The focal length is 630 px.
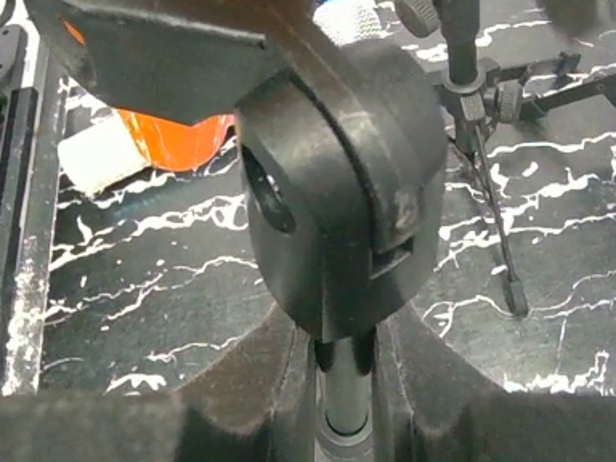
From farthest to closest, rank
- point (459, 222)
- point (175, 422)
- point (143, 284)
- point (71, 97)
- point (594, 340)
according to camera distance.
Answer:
point (71, 97)
point (143, 284)
point (459, 222)
point (594, 340)
point (175, 422)

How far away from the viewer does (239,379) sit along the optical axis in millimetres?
85

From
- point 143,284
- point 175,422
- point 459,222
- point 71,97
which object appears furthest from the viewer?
point 71,97

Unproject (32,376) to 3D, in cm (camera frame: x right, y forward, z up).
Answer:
(-17.2, 40.9, -9.1)

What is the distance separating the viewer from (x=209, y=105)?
0.244 ft

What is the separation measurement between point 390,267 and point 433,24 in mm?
212

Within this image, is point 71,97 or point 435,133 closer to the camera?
point 435,133

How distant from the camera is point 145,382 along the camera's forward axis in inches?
15.19

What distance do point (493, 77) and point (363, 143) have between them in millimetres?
288

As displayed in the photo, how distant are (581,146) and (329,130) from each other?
360mm

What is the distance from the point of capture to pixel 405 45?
0.447 m

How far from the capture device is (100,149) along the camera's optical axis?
429 millimetres

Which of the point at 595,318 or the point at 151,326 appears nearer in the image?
the point at 595,318

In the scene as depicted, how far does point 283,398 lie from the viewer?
3.03 inches

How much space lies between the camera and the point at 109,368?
396 mm

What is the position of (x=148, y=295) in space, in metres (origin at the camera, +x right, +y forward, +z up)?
(-0.101, 0.411, -0.041)

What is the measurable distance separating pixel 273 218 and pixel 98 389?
357mm

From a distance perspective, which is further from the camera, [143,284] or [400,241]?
[143,284]

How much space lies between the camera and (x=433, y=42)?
0.441m

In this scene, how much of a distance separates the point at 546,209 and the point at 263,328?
30.0 centimetres

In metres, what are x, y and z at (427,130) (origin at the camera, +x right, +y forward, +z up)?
(0.013, 0.068, 0.011)

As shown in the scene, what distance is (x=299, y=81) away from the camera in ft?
0.209
